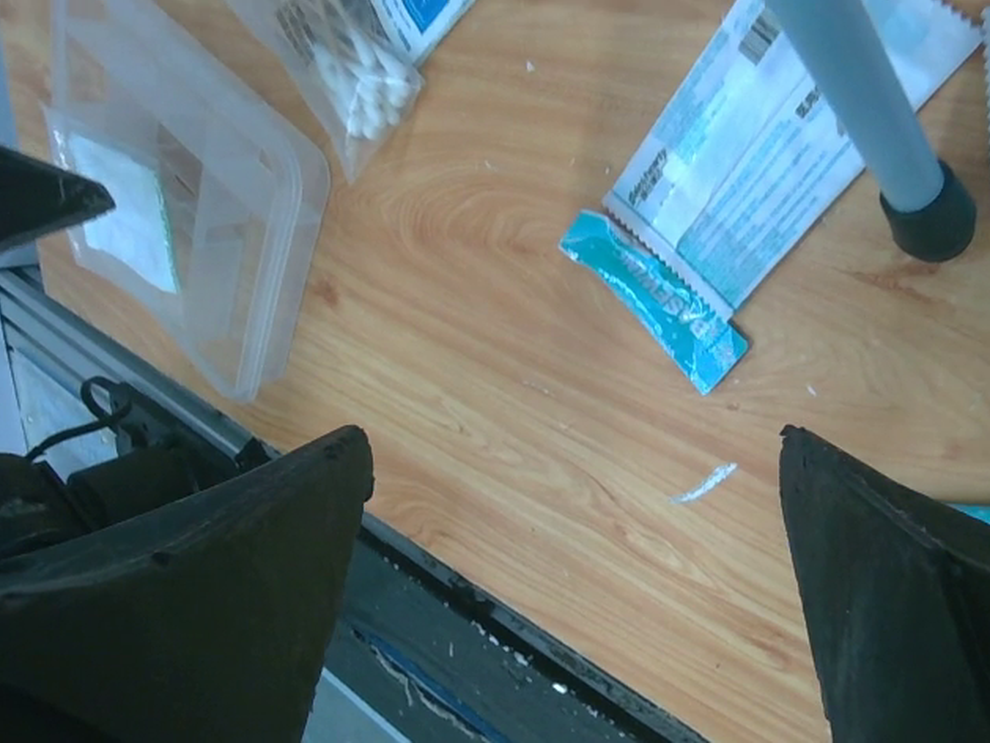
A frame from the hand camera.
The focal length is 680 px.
the teal sachet at x=655, y=301 how wide
Answer in centimetres. Roughly is fine.
Answer: 2
The teal sachet at x=655, y=301 — how long is it, in centimetres? Roughly is fine.
Answer: 7
How far is the long white-and-teal packet at x=768, y=129 from the teal sachet at x=655, y=301, in centimetres? Roughly is fine.
Answer: 6
Okay, the long white-and-teal packet at x=768, y=129 versus the teal sachet at x=655, y=301: which one's closer to the camera?
Answer: long white-and-teal packet
